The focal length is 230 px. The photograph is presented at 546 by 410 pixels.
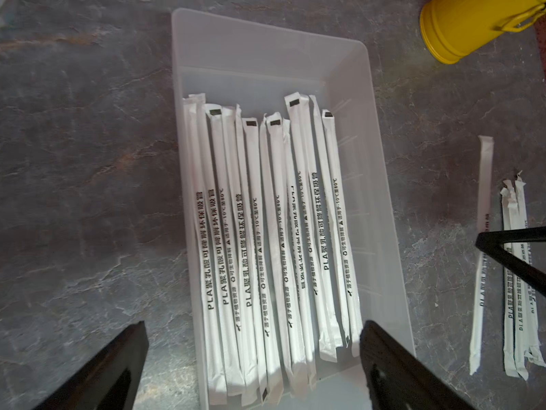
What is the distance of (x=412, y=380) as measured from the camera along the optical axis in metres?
0.069

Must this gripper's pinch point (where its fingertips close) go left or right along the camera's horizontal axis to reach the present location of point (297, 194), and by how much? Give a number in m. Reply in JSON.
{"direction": "right", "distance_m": 0.032}

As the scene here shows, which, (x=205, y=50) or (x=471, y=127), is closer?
(x=205, y=50)

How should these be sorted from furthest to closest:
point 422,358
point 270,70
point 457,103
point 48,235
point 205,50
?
1. point 457,103
2. point 422,358
3. point 270,70
4. point 205,50
5. point 48,235

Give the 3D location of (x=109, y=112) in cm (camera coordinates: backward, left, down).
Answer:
(-17.7, 13.5, -7.2)

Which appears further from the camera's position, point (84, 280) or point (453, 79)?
point (453, 79)

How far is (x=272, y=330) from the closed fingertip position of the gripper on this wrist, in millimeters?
122

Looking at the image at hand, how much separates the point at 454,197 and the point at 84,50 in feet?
1.467

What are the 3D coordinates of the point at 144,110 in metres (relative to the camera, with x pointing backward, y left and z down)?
(-0.188, 0.112, -0.076)

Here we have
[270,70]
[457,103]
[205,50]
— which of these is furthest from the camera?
[457,103]

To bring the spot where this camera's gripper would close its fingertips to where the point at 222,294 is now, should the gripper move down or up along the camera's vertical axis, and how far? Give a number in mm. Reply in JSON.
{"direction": "down", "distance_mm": 20}

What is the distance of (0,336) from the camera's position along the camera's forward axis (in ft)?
0.443

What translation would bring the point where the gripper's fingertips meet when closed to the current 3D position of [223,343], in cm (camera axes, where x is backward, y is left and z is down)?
(-9.0, 3.2, 5.6)

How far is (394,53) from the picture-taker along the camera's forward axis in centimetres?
32.7

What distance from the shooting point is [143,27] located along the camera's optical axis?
195 mm

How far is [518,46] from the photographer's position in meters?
0.465

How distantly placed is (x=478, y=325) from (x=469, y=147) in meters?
0.231

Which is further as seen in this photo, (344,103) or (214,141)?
(344,103)

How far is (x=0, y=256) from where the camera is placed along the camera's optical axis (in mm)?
139

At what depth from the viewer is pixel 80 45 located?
0.173 meters

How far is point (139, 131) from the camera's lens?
18.4cm

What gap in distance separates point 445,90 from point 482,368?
13.92 inches

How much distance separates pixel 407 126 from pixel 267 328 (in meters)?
0.292

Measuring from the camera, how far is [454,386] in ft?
0.977

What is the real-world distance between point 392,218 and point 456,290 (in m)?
0.192

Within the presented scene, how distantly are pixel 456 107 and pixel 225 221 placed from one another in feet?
1.261

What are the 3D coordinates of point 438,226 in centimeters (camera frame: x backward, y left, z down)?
(-32.1, -21.3, 2.5)
